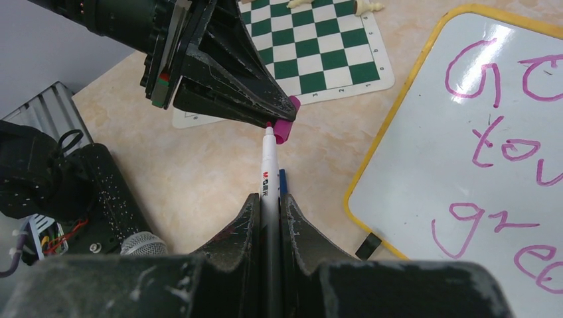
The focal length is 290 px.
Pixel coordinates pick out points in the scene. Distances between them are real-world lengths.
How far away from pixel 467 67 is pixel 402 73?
20.1 centimetres

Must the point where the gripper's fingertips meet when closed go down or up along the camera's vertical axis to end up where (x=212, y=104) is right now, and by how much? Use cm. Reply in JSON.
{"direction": "up", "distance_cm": 5.9}

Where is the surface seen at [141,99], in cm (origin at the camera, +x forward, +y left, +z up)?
(49.5, 24.5, 10.7)

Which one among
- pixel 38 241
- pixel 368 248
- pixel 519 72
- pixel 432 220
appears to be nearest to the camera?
pixel 519 72

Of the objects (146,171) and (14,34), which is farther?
(14,34)

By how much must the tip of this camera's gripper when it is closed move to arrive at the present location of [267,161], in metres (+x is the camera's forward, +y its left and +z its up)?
(0.005, 0.004, 0.020)

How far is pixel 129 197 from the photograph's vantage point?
376mm

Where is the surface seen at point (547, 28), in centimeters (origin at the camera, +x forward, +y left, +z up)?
(17.6, -16.4, 8.2)

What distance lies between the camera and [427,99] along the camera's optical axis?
0.752 feet

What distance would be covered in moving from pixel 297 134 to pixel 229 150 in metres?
0.10

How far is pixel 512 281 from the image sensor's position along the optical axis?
219 millimetres

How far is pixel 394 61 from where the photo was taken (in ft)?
1.34

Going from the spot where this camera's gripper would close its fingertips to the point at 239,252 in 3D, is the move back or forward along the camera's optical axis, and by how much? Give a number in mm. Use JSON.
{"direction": "back", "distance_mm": 73}

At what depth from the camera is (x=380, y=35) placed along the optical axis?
438mm

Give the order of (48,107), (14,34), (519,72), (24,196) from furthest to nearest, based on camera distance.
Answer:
(48,107) > (14,34) > (24,196) > (519,72)

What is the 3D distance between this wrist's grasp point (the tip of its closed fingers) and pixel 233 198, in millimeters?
229

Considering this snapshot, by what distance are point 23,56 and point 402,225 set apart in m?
0.68

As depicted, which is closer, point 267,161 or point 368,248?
point 267,161

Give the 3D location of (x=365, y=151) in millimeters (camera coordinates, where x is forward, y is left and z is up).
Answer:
(357, -104, 12)

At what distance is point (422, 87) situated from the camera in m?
0.23

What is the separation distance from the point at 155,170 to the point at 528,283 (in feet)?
1.41

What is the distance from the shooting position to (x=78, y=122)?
0.50m

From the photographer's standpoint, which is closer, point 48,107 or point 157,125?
point 157,125

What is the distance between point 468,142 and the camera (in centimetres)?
21.7

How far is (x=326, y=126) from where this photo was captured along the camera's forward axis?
15.19 inches

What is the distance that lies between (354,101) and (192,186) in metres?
0.25

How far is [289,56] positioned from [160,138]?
0.24 metres
